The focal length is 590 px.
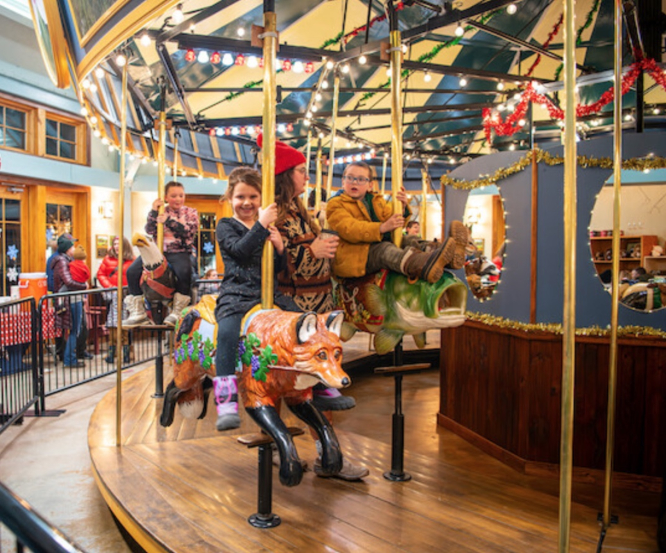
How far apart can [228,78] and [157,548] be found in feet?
20.1

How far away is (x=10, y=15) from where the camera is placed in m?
8.40

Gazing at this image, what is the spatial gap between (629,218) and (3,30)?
8.59m

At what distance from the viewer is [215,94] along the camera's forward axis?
767 cm

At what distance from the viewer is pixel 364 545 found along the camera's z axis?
7.73 ft

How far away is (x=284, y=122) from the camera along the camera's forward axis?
727 cm

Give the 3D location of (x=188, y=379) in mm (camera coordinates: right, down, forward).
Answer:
(-694, 492, 2830)

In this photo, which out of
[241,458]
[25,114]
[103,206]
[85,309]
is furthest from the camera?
[103,206]

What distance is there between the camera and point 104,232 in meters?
11.1

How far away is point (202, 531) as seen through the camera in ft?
7.99

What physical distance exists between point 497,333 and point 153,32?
343 centimetres

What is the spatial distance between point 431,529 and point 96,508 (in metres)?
2.06

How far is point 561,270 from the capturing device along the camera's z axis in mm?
3848

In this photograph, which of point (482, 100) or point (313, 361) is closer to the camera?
point (313, 361)

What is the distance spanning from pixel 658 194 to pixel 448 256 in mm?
2006

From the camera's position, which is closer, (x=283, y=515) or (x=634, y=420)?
(x=283, y=515)

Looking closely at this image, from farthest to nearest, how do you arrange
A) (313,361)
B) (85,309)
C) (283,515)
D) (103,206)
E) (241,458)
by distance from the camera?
(103,206) > (85,309) > (241,458) > (283,515) > (313,361)

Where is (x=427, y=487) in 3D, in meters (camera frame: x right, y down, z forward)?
(0.51, 1.13, 3.15)

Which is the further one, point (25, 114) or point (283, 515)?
point (25, 114)

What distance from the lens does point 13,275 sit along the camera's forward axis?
30.4 feet

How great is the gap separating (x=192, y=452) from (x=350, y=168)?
6.34 feet

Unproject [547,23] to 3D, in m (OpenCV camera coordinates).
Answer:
(3.07, -3.63, 8.48)

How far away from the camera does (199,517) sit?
8.48 ft
